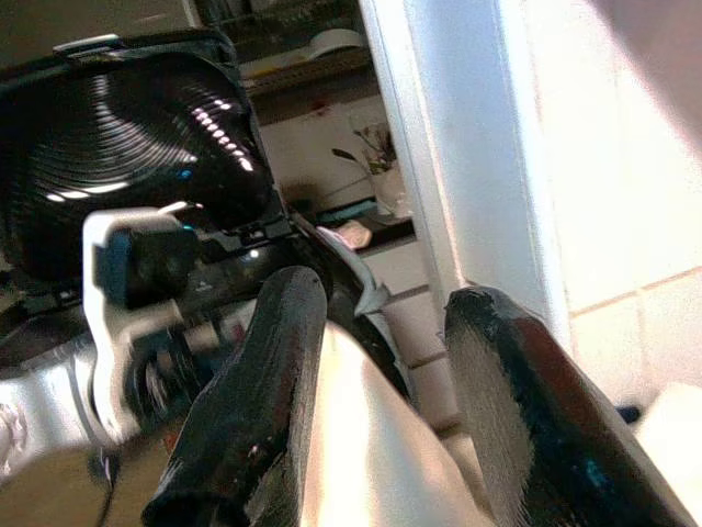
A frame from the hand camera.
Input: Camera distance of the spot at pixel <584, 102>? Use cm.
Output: 27.5 centimeters
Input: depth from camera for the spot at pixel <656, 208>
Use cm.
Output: 29.7 centimeters
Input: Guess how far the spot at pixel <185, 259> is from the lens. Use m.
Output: 0.234 meters
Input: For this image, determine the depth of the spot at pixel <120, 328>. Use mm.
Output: 220 millimeters
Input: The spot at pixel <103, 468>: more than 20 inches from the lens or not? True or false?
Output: false
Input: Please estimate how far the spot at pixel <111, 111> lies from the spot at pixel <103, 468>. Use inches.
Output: 26.6 inches
